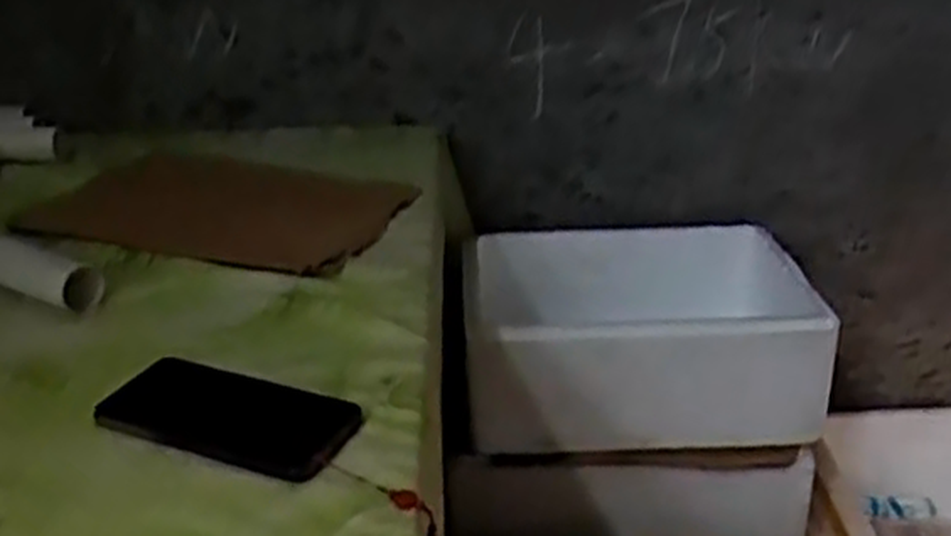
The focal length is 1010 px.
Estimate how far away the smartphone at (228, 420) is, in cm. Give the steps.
Opposite edges: (111, 393), (340, 449)
Physical size across the view: about 15.2 cm
Size in pixels = sqrt((340 - 111)^2 + (449 - 393)^2) = 236 px
Depth = focal length * physical size / size in pixels = 1010 * 15.2 / 236 = 65.1 cm
